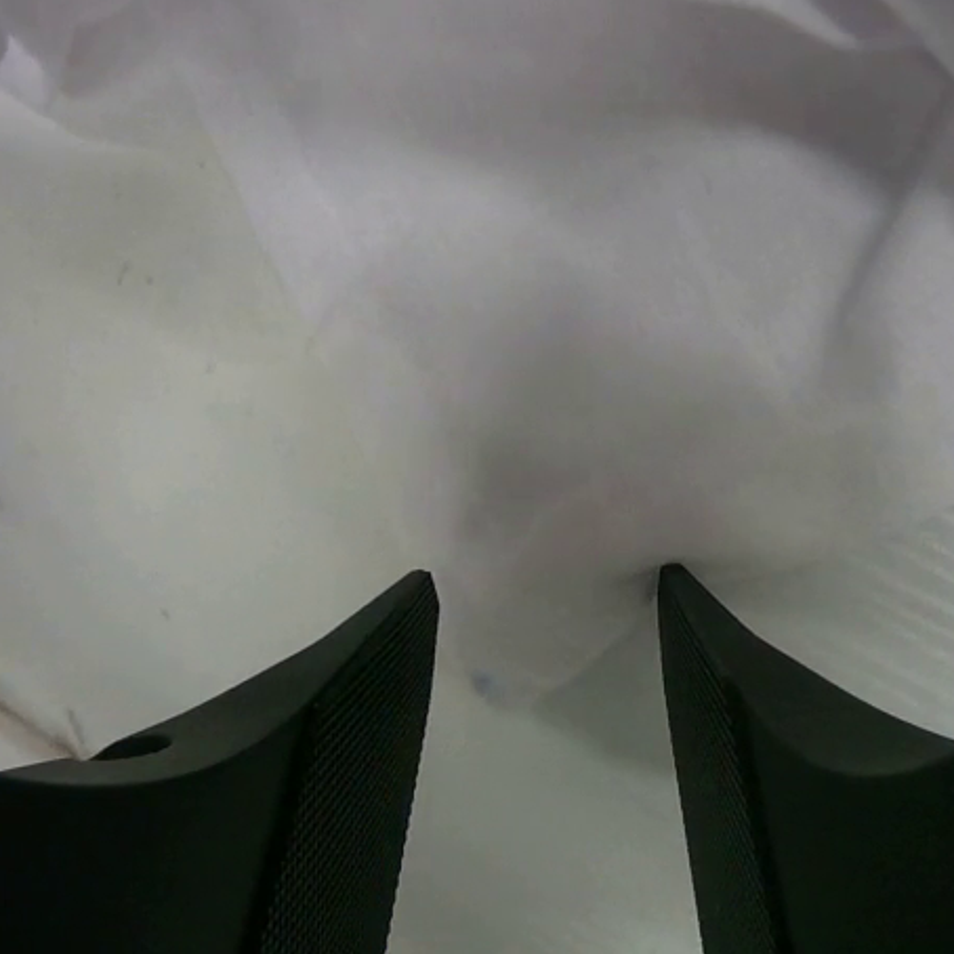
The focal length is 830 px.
Question: For this image, determine the depth of the white garment at [717, 270]. A rough figure will do.
Answer: Looks like 14 cm.

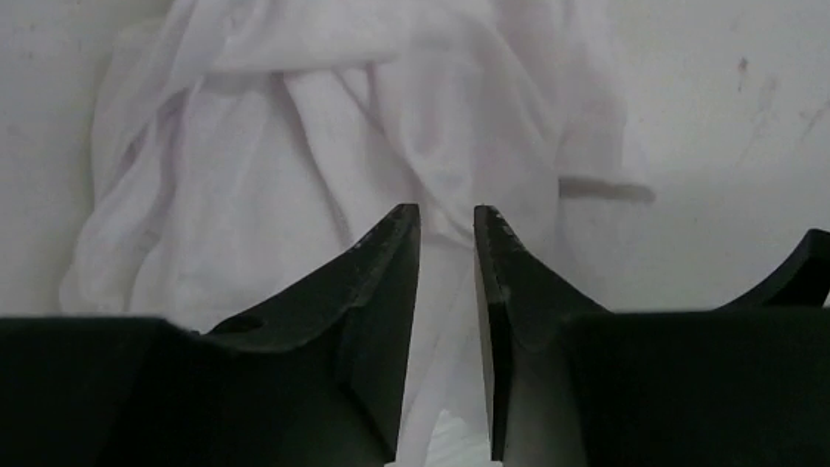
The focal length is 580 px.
Question: For this image, determine the depth of the white garment at [335, 73]. A rough figure will do.
Answer: Looks like 25 cm.

